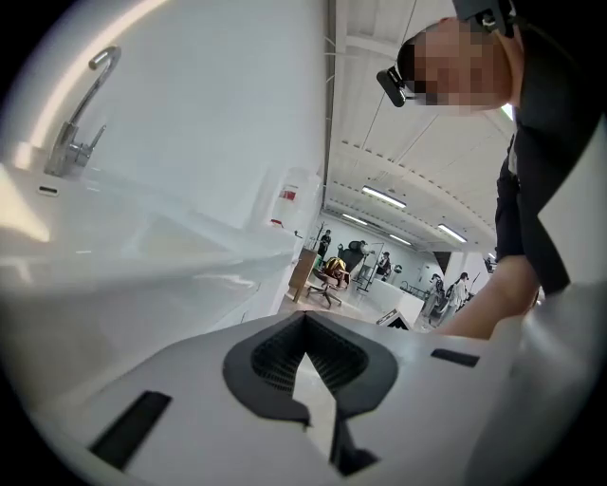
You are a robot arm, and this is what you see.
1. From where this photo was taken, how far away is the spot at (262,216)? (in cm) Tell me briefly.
About 129.2 centimetres.
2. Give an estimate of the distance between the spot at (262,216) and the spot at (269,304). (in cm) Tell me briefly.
Around 77.2 centimetres, point to point.
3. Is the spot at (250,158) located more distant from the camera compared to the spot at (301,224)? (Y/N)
N
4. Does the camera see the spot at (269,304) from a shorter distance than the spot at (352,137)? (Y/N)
Y
